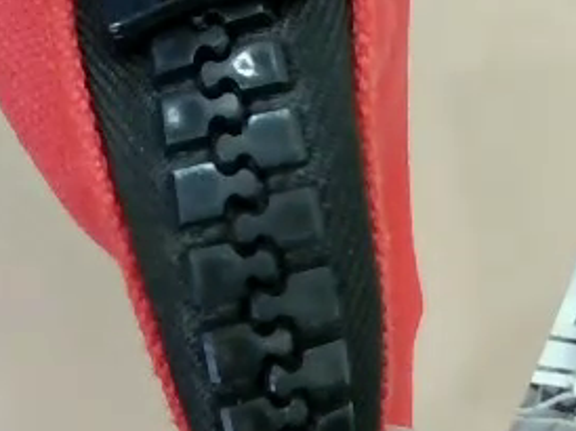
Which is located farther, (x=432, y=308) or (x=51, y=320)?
(x=432, y=308)

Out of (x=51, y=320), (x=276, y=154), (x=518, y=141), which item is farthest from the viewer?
(x=518, y=141)

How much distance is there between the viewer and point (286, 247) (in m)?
0.08

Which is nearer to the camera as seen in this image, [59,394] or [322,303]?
[322,303]

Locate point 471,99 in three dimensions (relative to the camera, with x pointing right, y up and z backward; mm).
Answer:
(101, 63, -408)

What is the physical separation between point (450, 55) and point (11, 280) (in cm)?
26.0

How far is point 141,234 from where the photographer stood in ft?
0.26

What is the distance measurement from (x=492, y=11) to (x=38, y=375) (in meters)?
0.32

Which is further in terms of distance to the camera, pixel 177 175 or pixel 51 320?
pixel 51 320

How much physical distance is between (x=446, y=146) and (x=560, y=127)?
75mm

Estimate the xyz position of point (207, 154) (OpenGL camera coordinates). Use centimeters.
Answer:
(-0.8, 0.6, -7.6)

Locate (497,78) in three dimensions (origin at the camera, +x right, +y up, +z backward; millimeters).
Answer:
(116, 75, -408)

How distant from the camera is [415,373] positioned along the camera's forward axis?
0.45 meters

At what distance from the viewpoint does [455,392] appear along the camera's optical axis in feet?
1.52

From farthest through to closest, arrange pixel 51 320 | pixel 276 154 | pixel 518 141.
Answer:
1. pixel 518 141
2. pixel 51 320
3. pixel 276 154

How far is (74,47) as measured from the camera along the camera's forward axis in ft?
0.27

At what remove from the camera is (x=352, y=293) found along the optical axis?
3.13 inches

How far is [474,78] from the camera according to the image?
15.91 inches

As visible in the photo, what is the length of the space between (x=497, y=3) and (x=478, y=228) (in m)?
0.13

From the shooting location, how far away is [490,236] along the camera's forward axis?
43.6cm

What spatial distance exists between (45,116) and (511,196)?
1.249 ft

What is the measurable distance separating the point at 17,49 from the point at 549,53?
1.244 feet

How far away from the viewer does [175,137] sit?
0.08m
